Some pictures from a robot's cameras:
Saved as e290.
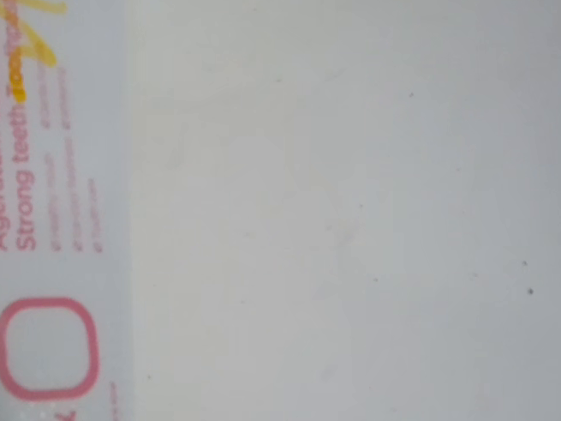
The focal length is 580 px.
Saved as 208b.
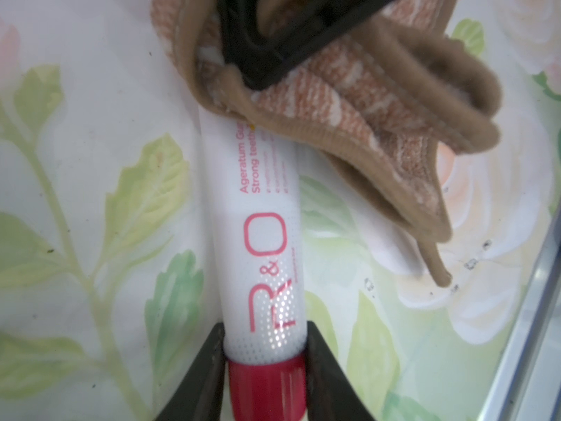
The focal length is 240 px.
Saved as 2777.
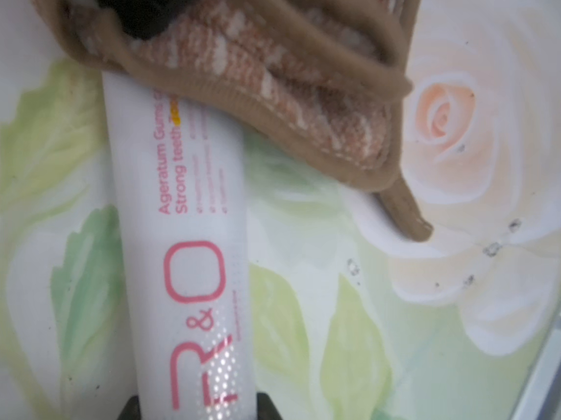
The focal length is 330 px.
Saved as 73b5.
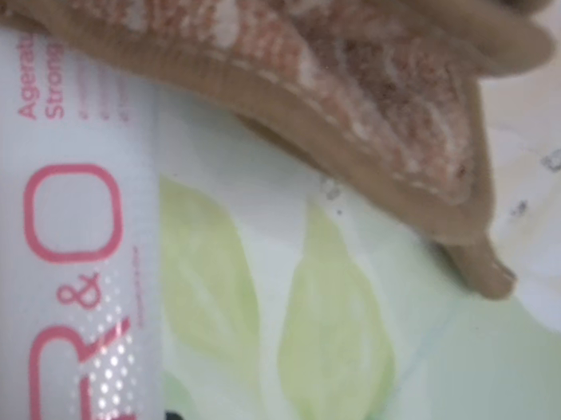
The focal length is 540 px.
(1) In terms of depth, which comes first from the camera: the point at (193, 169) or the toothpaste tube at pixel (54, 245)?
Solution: For the point at (193, 169) versus the toothpaste tube at pixel (54, 245), closer to the camera is the toothpaste tube at pixel (54, 245).
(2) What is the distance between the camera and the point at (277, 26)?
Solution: The range from the camera to the point at (277, 26) is 81 mm.
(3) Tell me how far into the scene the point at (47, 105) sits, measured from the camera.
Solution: In this image, the depth of the point at (47, 105) is roughly 75 mm.
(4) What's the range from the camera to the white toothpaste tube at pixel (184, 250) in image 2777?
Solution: The depth of the white toothpaste tube at pixel (184, 250) in image 2777 is 79 mm.
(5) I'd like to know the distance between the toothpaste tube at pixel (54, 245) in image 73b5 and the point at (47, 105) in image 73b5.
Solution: distance from the toothpaste tube at pixel (54, 245) in image 73b5 to the point at (47, 105) in image 73b5 is roughly 20 mm
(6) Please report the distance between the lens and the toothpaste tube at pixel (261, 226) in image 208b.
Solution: Seen from the camera, the toothpaste tube at pixel (261, 226) in image 208b lies at a depth of 81 mm.
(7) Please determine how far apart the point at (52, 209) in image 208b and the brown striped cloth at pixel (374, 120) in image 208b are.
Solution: Measured point to point, the point at (52, 209) in image 208b and the brown striped cloth at pixel (374, 120) in image 208b are 120 mm apart.
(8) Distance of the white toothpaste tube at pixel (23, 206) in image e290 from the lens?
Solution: The white toothpaste tube at pixel (23, 206) in image e290 has a depth from the camera of 81 mm.
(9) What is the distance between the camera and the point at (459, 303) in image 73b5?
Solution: In camera coordinates, the point at (459, 303) in image 73b5 has a depth of 141 mm.
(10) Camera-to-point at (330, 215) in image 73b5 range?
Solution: In camera coordinates, the point at (330, 215) in image 73b5 has a depth of 126 mm.
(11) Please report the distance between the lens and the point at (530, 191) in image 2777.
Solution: The depth of the point at (530, 191) in image 2777 is 158 mm.
